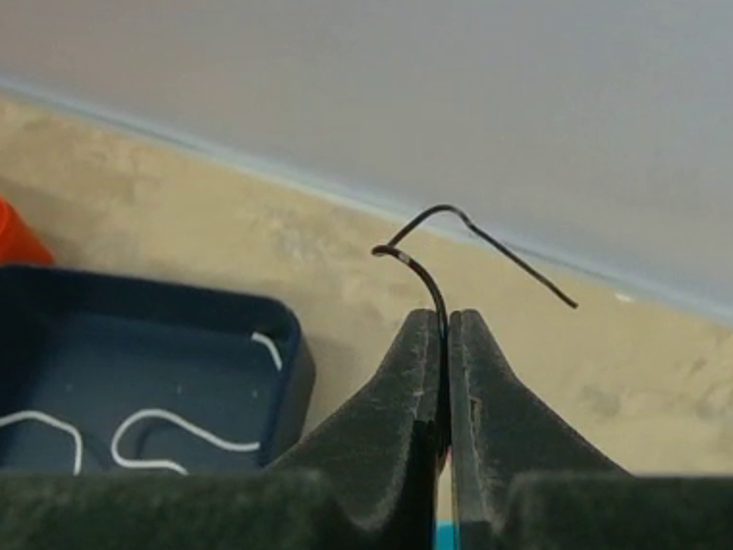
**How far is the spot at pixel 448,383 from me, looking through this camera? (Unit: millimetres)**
~107mm

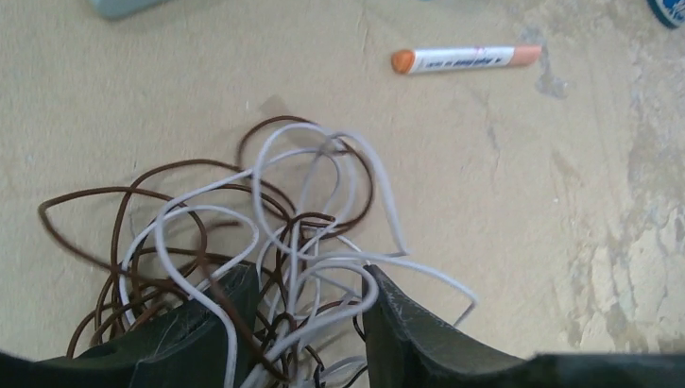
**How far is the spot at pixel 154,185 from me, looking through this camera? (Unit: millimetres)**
~153mm

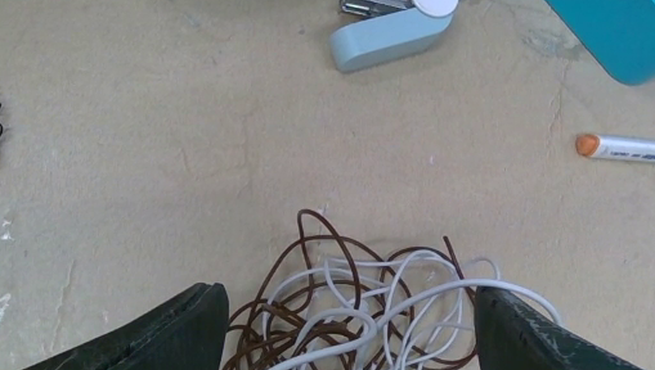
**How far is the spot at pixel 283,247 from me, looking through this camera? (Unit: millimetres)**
~253mm

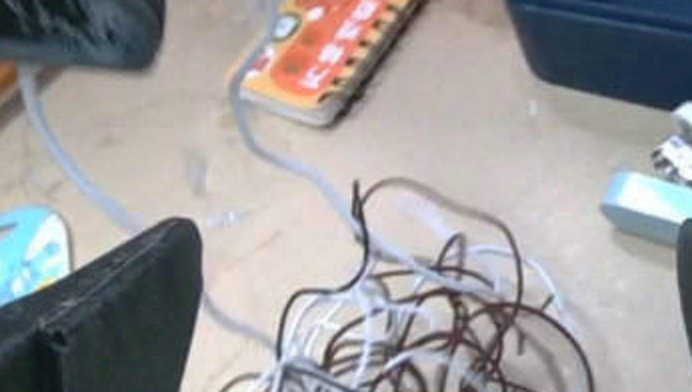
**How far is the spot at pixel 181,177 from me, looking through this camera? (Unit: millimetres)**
~465mm

